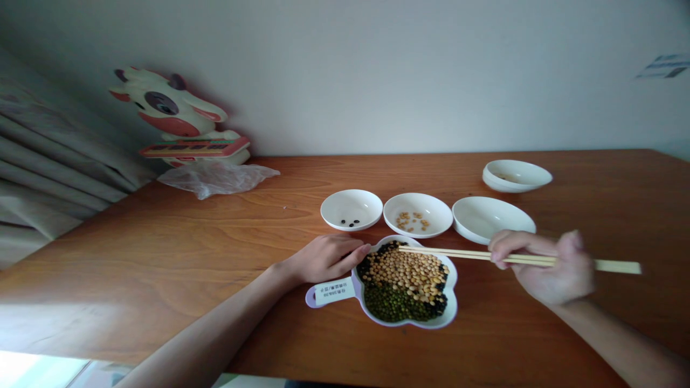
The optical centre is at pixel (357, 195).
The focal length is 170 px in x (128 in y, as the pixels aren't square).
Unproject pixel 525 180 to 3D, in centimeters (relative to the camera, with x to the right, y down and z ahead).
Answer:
(39.2, -4.6, 39.1)

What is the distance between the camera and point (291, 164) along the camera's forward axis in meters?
0.555

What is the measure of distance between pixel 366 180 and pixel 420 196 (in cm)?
17.7

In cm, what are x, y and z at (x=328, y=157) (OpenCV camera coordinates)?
(-10.7, -17.8, 59.8)

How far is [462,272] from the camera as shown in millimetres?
271

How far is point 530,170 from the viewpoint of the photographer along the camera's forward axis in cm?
37.5

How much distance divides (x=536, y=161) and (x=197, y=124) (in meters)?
0.922

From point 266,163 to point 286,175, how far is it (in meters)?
0.129

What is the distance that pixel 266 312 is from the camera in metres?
0.220

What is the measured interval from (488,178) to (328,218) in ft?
1.237

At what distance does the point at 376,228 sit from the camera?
0.342 meters

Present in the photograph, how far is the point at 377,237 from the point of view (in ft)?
1.049

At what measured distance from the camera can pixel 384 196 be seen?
40.9cm

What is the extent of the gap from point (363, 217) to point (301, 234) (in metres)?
0.133

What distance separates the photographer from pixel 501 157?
0.498 m

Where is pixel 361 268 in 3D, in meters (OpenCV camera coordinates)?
(0.005, 0.153, 0.259)

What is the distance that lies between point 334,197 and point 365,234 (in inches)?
4.50

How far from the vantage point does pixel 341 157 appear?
0.583 meters
